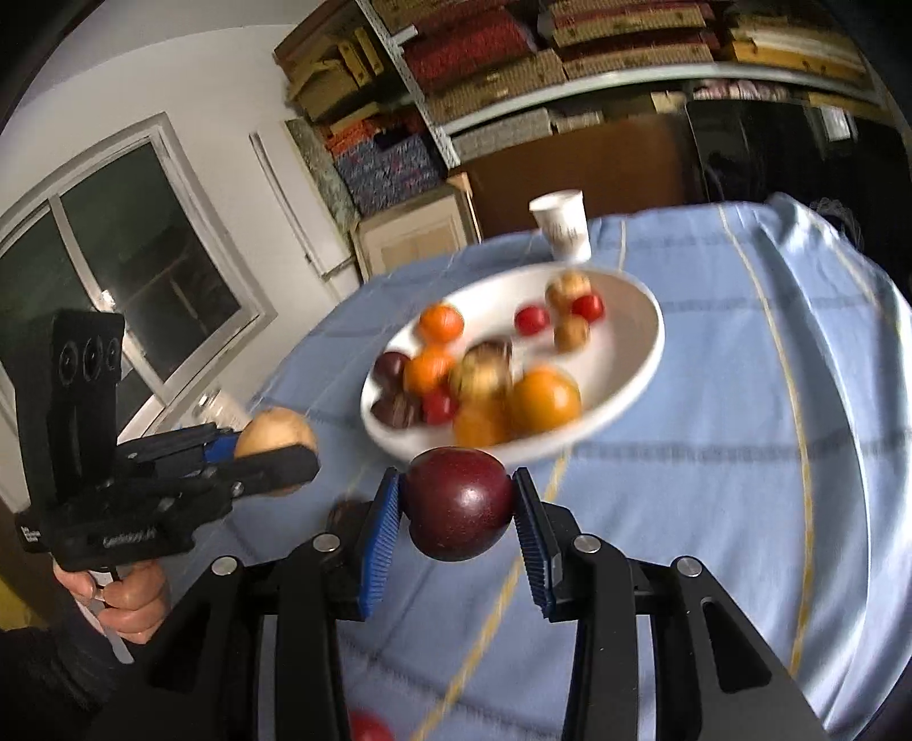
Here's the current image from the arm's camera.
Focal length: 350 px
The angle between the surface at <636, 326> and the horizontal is 42 deg.
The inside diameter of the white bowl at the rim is 24.3 cm.
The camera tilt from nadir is 58 deg.
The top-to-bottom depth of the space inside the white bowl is 3.6 cm.
